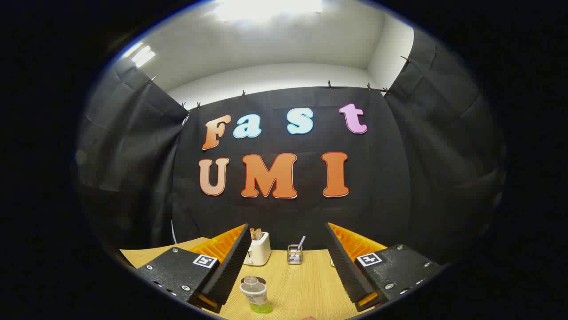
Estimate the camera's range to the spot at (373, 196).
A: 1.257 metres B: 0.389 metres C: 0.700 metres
C
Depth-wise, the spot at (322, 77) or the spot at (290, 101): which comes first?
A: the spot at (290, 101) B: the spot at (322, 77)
A
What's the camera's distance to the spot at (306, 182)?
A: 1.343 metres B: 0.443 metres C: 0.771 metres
C
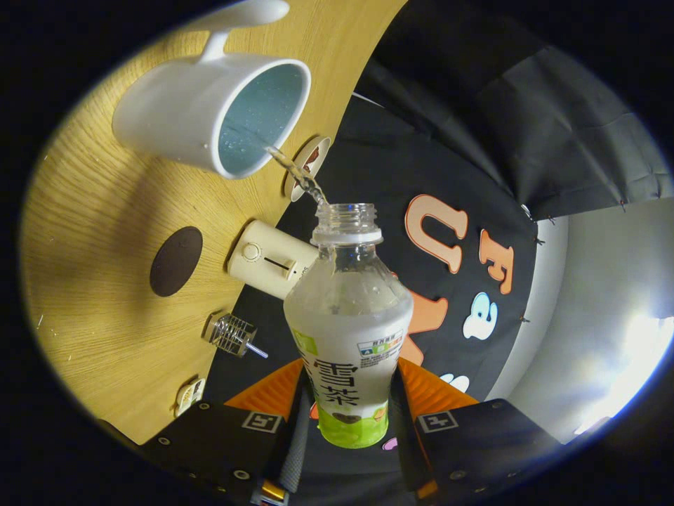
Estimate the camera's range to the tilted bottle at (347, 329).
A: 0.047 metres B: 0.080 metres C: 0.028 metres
B
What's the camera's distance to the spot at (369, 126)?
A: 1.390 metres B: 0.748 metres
B
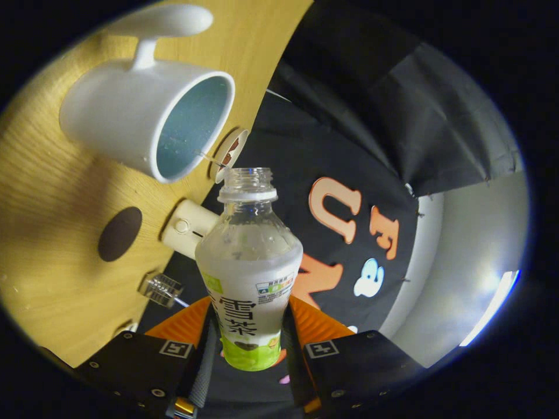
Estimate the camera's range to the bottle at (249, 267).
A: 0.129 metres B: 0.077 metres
B
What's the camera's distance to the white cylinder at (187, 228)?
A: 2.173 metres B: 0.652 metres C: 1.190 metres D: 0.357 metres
D
